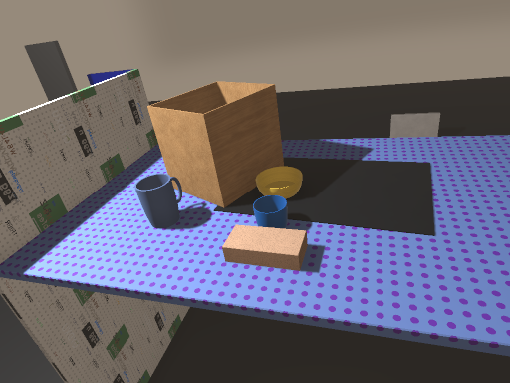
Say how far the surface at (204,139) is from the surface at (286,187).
24.4cm
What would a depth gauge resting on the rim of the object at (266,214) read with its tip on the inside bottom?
5.5cm
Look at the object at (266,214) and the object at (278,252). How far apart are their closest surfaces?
2.4cm
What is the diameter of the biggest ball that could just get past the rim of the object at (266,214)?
7.7cm
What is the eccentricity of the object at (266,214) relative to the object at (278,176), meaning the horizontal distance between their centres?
16.2cm
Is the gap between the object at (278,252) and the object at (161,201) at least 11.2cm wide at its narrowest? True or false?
true
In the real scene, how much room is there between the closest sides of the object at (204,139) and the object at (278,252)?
14.8cm
